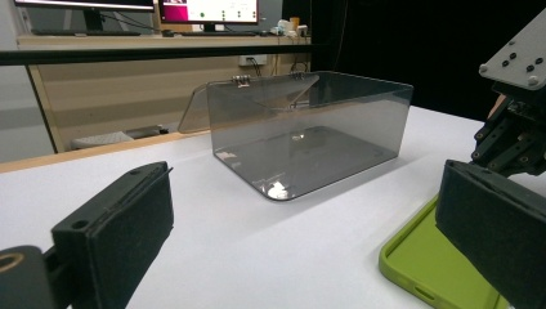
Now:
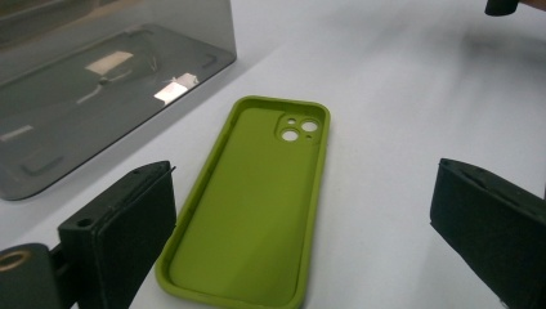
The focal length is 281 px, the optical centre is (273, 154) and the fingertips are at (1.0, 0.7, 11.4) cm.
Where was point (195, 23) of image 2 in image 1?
[367, 129]
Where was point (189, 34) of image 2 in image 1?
[358, 136]
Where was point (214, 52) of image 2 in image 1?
[380, 149]
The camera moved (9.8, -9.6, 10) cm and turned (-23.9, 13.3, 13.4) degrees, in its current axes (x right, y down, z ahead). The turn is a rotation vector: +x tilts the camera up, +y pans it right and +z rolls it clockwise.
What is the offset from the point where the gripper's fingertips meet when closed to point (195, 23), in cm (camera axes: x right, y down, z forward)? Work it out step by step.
Same point in image 1: (367, 129)
Lens distortion: small
Without the rotation = (367, 129) rotated by (23.9, -13.3, -13.4) degrees = (283, -13)
Shift in x = 283 - 195 = 88 px
Pixels from centre = 283 - 273 = 10 px
Depth = (focal length · move right - pixels from centre · move ahead) / shift = (281 · 9.8 - 10 · 10) / 88 = (2753.8 - 100) / 88 = 2653.8 / 88 = 30.2 cm
Right of the camera ≈ -8.5 cm
Down from the camera ≈ -14.1 cm
From the fingertips = (right, down, depth) - fingertips = (-8.5, -14.1, 30.2) - (1.0, 0.7, 11.4) = (-9.5, -14.8, 18.8) cm
Would the fingertips close on that exact spot? no
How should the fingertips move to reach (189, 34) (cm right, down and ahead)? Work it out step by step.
Same point in image 1: (358, 136)
Lens distortion: small
Without the rotation = (358, 136) rotated by (23.9, -13.3, -13.4) degrees = (275, -3)
Shift in x = 275 - 189 = 86 px
Pixels from centre = 275 - 273 = 2 px
Depth = (focal length · move right - pixels from centre · move ahead) / shift = (281 · 9.8 - 2 · 10) / 86 = (2753.8 - 20) / 86 = 2733.8 / 86 = 31.8 cm
Right of the camera ≈ -9.5 cm
Down from the camera ≈ -13.7 cm
From the fingertips = (right, down, depth) - fingertips = (-9.5, -13.7, 31.8) - (1.0, 0.7, 11.4) = (-10.5, -14.4, 20.4) cm
Would the fingertips close on that exact spot? no
